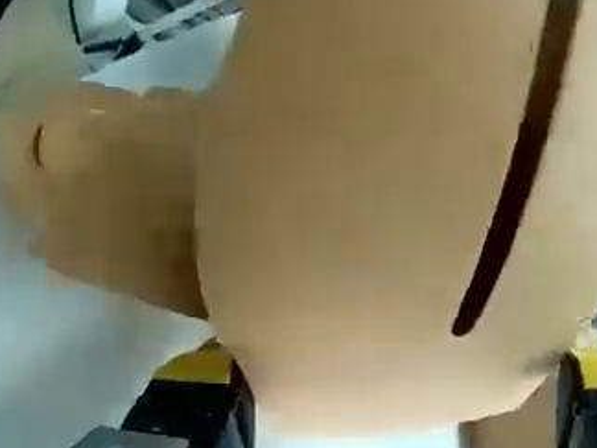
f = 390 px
**Question:** distance camera the spot at (x=133, y=365)
A. 5.4 centimetres
B. 13.6 centimetres
C. 8.5 centimetres
**Answer:** B. 13.6 centimetres

**Question:** Which object, the spot at (x=175, y=72) or the spot at (x=142, y=419), has more distance to the camera?
A. the spot at (x=175, y=72)
B. the spot at (x=142, y=419)
**Answer:** A. the spot at (x=175, y=72)

**Question:** Would you say the spot at (x=222, y=437) lies more than 10 centimetres from where the camera is?
A. Yes
B. No
**Answer:** B. No

**Question:** What's the z-distance of the spot at (x=229, y=402) from the camera?
A. 8.6 centimetres
B. 18.1 centimetres
**Answer:** A. 8.6 centimetres

**Question:** Estimate the real-world distance between the spot at (x=133, y=365) and the spot at (x=111, y=316).
**Answer:** 2.1 centimetres

